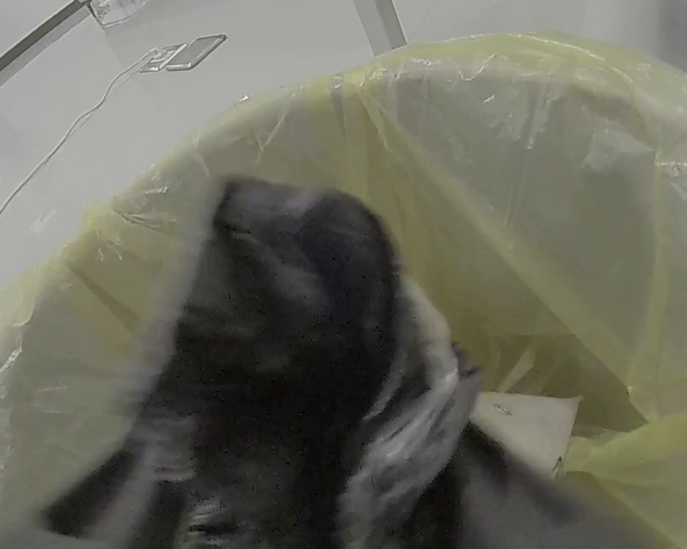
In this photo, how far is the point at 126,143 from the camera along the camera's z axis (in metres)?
0.77

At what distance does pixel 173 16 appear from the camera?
1.29 metres

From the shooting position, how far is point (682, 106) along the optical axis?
0.07 m

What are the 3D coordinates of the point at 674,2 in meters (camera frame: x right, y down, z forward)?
(0.438, -0.312, 0.424)

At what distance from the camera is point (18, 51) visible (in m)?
2.73

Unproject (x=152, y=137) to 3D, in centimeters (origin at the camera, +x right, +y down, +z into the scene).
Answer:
(-35.0, -24.0, 73.8)

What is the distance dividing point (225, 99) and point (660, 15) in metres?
0.68

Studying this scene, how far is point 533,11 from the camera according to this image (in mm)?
527

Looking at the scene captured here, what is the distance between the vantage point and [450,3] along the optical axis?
0.62 m

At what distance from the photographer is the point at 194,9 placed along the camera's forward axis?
4.061 ft

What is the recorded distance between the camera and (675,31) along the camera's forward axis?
401 mm

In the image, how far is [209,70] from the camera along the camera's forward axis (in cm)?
83.3

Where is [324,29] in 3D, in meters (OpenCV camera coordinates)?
(-0.030, -0.450, 0.739)
